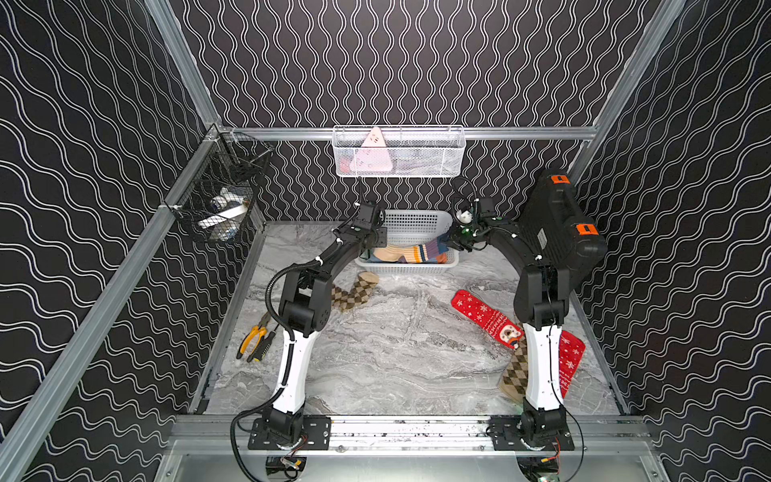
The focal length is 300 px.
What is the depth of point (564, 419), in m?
0.66
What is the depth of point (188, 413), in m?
0.84
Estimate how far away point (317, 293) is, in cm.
59.6
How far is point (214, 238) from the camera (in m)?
0.79
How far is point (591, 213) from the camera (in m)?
0.98
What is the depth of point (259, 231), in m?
1.26
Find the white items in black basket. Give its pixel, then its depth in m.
(225, 221), 0.744 m
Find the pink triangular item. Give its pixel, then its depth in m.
(374, 155), 0.878 m
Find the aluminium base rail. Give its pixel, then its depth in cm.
(364, 433), 77.2 cm
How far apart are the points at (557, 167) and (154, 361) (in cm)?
132.8
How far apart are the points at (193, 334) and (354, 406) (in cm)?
49.5
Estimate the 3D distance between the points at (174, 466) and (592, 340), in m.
1.23
